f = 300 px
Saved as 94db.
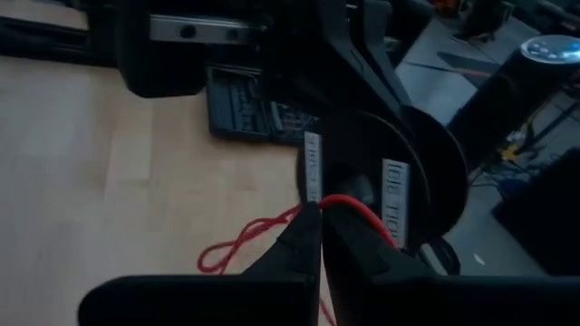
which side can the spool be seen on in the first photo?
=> right
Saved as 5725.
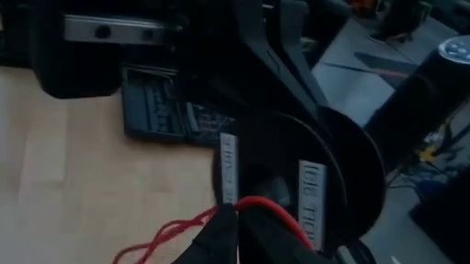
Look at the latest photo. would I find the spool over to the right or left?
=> right
